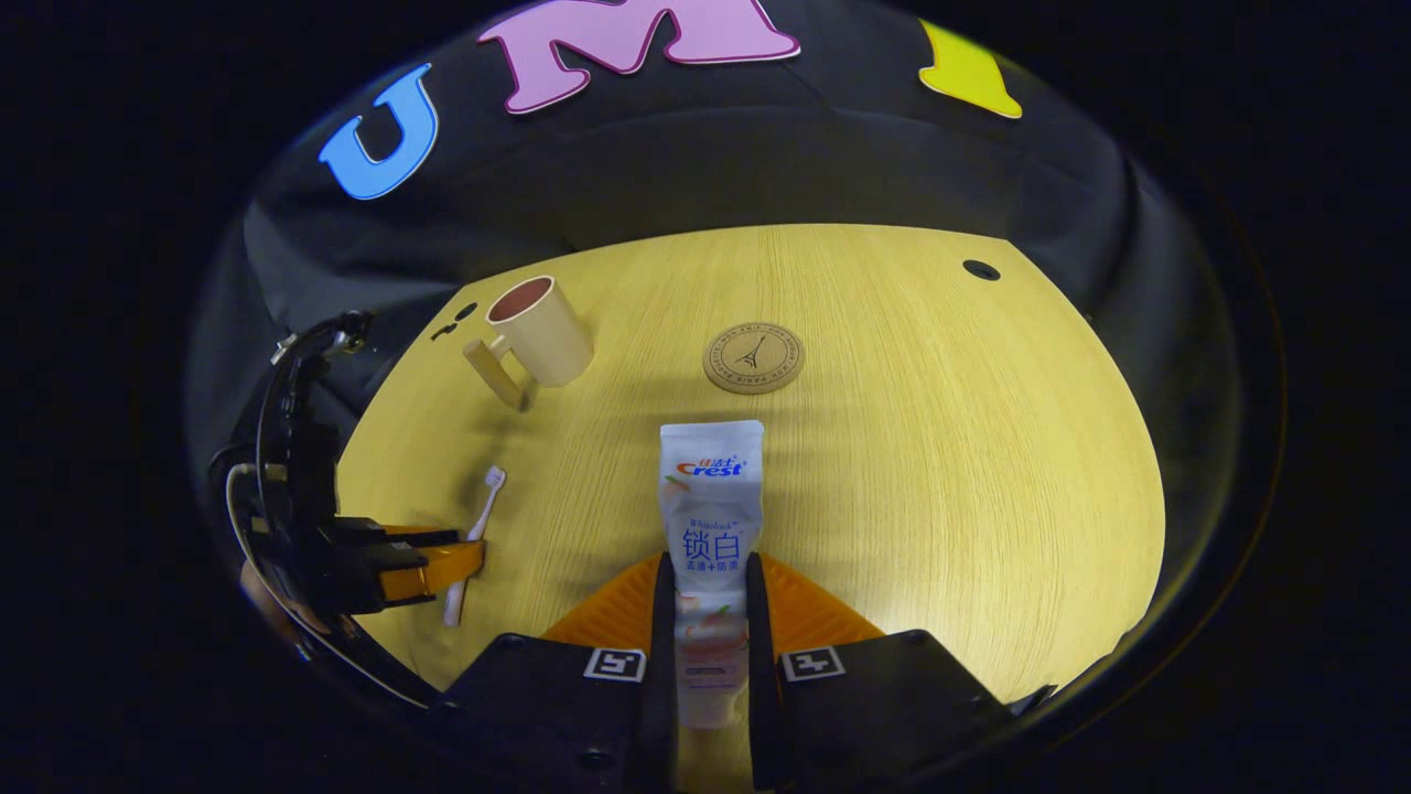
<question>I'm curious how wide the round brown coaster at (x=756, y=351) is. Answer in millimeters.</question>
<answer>about 91 mm</answer>
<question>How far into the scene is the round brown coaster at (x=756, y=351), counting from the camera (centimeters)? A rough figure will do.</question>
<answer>about 33 cm</answer>
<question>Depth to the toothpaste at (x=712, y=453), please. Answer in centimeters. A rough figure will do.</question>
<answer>about 15 cm</answer>
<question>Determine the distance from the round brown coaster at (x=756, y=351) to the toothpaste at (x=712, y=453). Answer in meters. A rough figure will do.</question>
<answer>about 0.20 m</answer>
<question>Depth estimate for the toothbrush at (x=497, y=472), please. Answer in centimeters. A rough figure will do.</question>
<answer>about 28 cm</answer>
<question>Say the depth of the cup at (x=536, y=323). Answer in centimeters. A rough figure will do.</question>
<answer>about 29 cm</answer>
